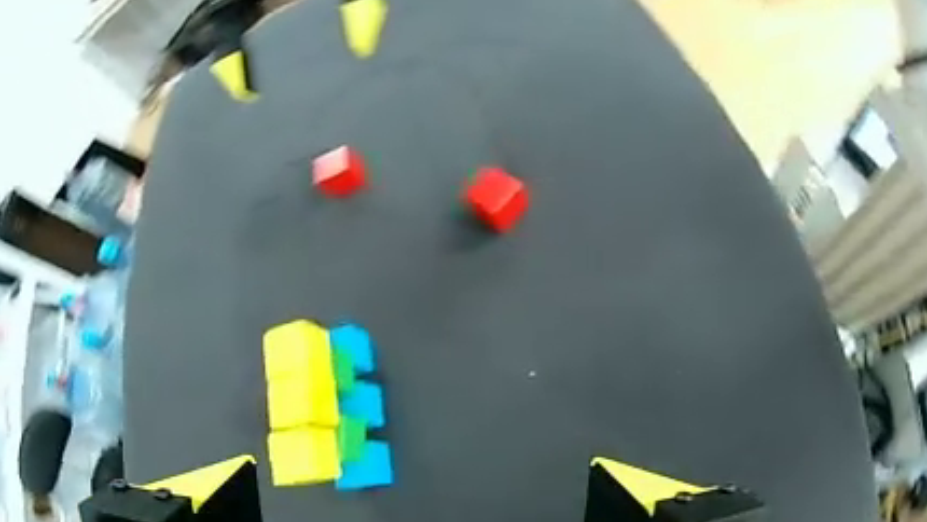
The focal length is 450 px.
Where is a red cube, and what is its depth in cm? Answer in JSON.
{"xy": [496, 193], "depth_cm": 31.4}
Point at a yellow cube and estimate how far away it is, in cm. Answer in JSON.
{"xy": [305, 456], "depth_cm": 24.1}
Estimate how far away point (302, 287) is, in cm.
39.2
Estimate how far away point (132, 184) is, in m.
1.816
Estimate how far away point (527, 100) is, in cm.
36.8
